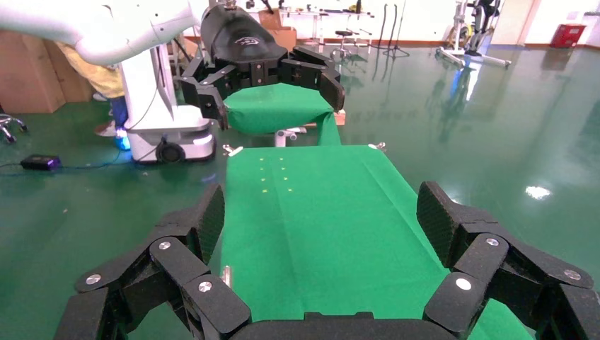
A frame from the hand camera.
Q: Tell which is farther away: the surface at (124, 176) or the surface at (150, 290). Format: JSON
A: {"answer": "surface at (124, 176)"}
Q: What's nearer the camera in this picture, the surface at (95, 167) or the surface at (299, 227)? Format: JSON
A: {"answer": "surface at (299, 227)"}
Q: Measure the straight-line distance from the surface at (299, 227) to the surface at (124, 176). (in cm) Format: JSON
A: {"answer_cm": 140.0}
